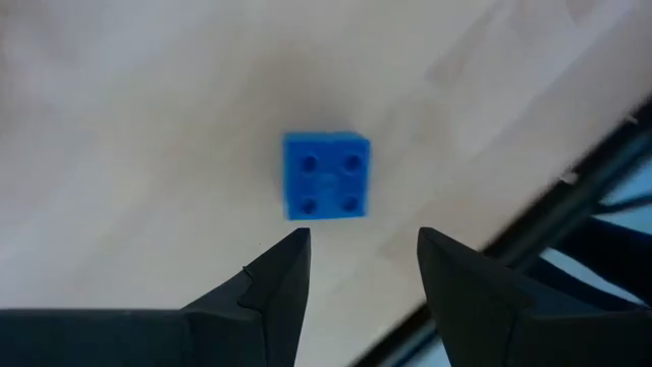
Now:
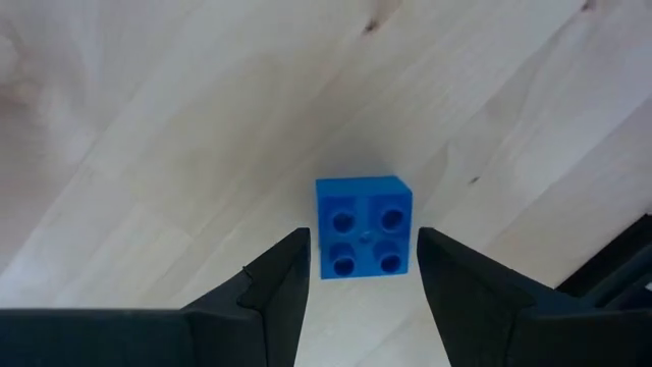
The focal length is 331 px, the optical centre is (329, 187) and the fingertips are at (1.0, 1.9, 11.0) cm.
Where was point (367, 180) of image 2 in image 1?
[329, 134]
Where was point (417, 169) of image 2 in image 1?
[371, 125]
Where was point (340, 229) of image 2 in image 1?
[305, 174]
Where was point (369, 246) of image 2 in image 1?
[331, 189]
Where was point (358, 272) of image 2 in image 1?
[322, 212]
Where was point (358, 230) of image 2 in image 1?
[321, 177]
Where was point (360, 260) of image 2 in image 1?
[323, 201]
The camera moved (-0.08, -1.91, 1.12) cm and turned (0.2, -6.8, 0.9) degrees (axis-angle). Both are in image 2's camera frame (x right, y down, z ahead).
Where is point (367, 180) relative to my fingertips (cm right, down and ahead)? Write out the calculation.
Match in image 1: (329, 134)
Lens distortion: small
Corrected for the turn = (329, 134) rotated by (-0.2, 6.8, -0.9) degrees = (368, 135)
Shift in y = 135 - 180 = -45 px
Pixels from centre = 135 - 187 = -52 px
Depth = (focal length * move down - pixels from centre * move ahead) / shift = (331 * (-1.91) - (-52) * 1.12) / (-45) = (-632.21 - (-58.24)) / (-45) = -573.97 / (-45) = 12.8 cm
Right of the camera = (x - centre x) * depth / focal length = (367 - 329) * 12.8 / 331 = 1.5 cm
Down from the camera = (y - centre y) * depth / focal length = (180 - 187) * 12.8 / 331 = -0.3 cm
From the fingertips = (right, down, depth) - fingertips = (1.5, -0.3, 12.8) - (1.0, 1.9, 11.0) = (0.5, -2.2, 1.8) cm
Between the fingers? no
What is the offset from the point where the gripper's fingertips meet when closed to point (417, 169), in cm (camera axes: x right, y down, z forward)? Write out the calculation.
Match in image 1: (371, 125)
Lens distortion: small
Corrected for the turn = (371, 125) rotated by (-0.2, 6.8, -0.9) degrees = (411, 124)
Shift in y = 124 - 169 = -45 px
Pixels from centre = 124 - 187 = -63 px
Depth = (focal length * move down - pixels from centre * move ahead) / shift = (331 * (-1.91) - (-63) * 1.12) / (-45) = (-632.21 - (-70.56)) / (-45) = -561.65 / (-45) = 12.5 cm
Right of the camera = (x - centre x) * depth / focal length = (417 - 329) * 12.5 / 331 = 3.3 cm
Down from the camera = (y - centre y) * depth / focal length = (169 - 187) * 12.5 / 331 = -0.7 cm
From the fingertips = (right, down, depth) - fingertips = (3.3, -0.7, 12.5) - (1.0, 1.9, 11.0) = (2.3, -2.6, 1.5) cm
Between the fingers? no
